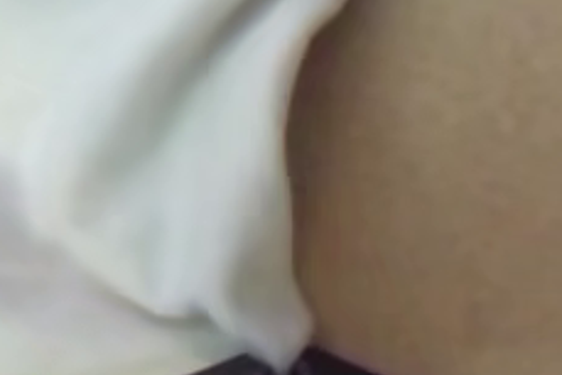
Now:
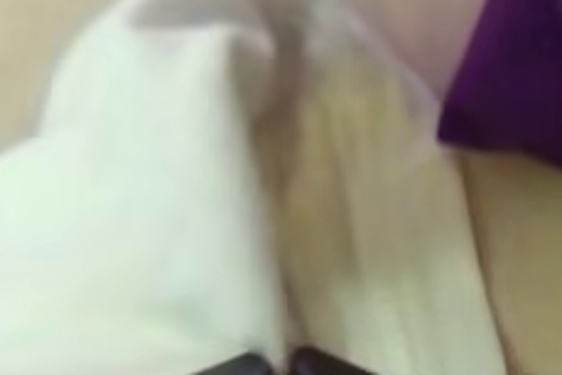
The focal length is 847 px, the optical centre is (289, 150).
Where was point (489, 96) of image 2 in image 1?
out of view
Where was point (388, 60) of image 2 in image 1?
out of view
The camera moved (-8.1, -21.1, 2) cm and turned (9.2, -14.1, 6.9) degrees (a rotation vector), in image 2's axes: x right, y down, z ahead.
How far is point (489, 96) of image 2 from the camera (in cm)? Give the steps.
In image 1: out of view, so can't triangulate
Estimated depth ≈ 15.2 cm
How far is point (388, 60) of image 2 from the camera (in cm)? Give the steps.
In image 1: out of view, so can't triangulate
Estimated depth ≈ 17.2 cm
